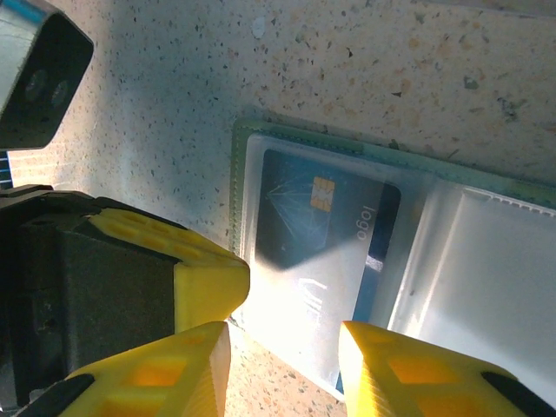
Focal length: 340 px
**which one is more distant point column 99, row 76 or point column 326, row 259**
point column 99, row 76

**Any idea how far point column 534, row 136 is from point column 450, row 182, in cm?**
approx. 2.2 centimetres

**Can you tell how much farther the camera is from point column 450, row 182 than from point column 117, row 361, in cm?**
approx. 2.3 centimetres

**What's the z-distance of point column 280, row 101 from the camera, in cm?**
approx. 13.3 centimetres

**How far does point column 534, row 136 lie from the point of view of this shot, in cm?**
approx. 8.3 centimetres

